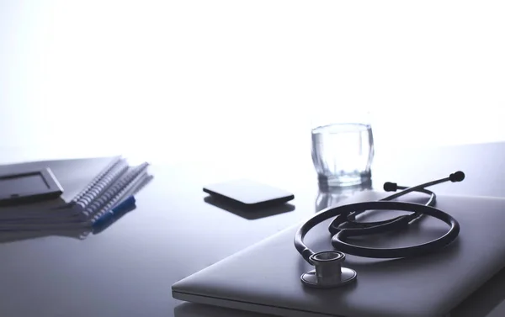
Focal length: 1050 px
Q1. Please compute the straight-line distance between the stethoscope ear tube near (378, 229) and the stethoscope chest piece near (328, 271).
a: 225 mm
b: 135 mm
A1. b: 135 mm

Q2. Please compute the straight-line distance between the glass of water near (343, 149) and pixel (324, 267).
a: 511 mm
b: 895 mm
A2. a: 511 mm

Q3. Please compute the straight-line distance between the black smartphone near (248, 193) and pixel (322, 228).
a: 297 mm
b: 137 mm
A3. a: 297 mm

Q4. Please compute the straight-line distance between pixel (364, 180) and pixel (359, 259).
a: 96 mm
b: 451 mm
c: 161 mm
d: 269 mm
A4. b: 451 mm

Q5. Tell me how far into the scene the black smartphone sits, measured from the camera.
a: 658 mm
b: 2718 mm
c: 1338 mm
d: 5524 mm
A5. c: 1338 mm

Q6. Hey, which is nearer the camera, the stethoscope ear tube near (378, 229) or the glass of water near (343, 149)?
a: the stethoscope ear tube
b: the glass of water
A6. a: the stethoscope ear tube

